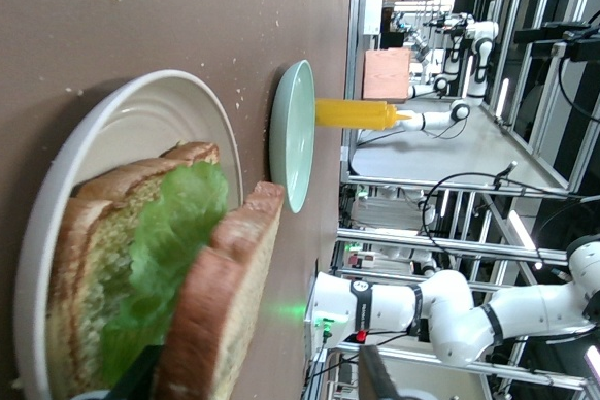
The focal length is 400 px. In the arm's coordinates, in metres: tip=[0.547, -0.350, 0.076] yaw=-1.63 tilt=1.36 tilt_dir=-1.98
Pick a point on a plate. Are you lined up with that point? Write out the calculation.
Plate: at (164, 108)
Spot straight below the gripper: (241, 356)
Error right in the picture ≈ 0.083 m (as if seen from straight overhead; perspective puts the point's pixel left of the landing spot)
Error up in the picture ≈ 0.085 m
Picture right, in the arm's axes = (cos(yaw), sin(yaw)) = (cos(-1.63), sin(-1.63)) = (-0.059, -0.998)
Picture up, in the arm's axes = (-sin(yaw), cos(yaw)) = (0.998, -0.059)
Move = error right * picture right + error up * picture up = 0.083 * (-0.059, -0.998) + 0.085 * (0.998, -0.059) = (0.080, -0.088) m
Goal = tip + move = (0.547, -0.350) + (0.080, -0.088) = (0.627, -0.438) m
Length of the move = sqrt(0.080^2 + (-0.088)^2) = 0.119 m
Lined up (within 0.02 m)? 0.119 >= 0.02, so no
